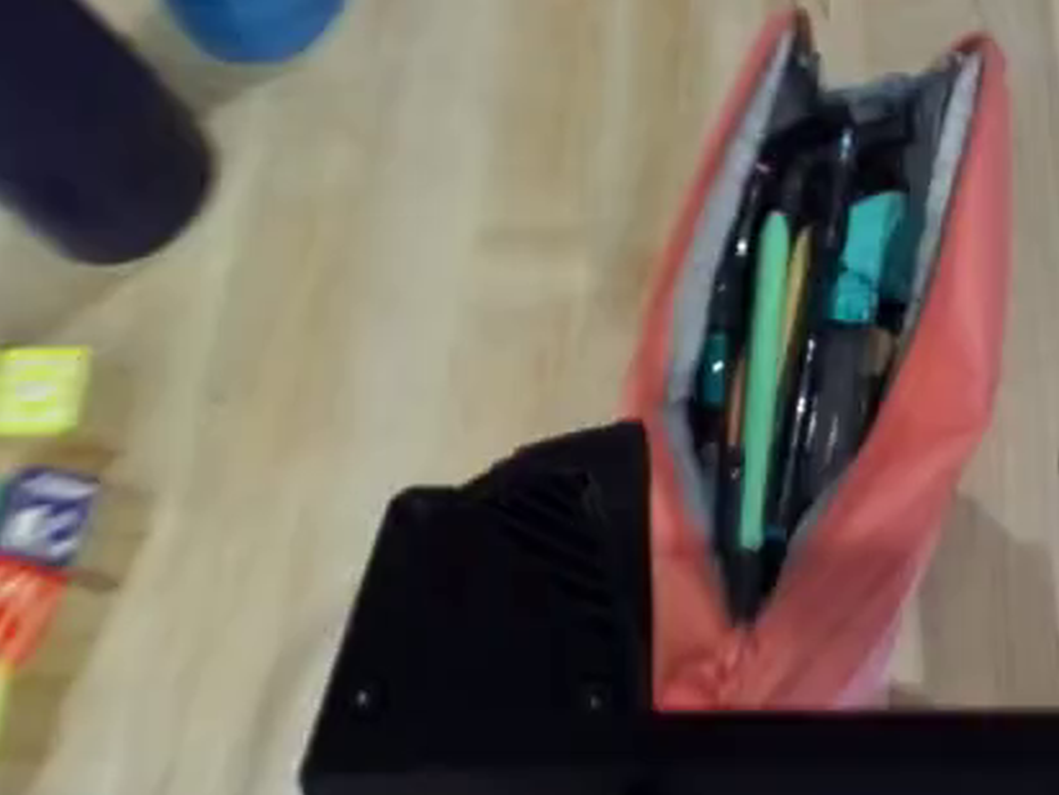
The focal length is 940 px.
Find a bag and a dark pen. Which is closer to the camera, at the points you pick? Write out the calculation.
Bag: at (936, 294), depth ≈ 25.3 cm
Dark pen: at (834, 214), depth ≈ 31.3 cm
Compare the depths: 25.3 < 31.3
Closer to the camera: bag
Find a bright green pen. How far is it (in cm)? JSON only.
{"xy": [759, 397], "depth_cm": 28.9}
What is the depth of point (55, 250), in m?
0.36
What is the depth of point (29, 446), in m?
0.31
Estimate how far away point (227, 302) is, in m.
0.35
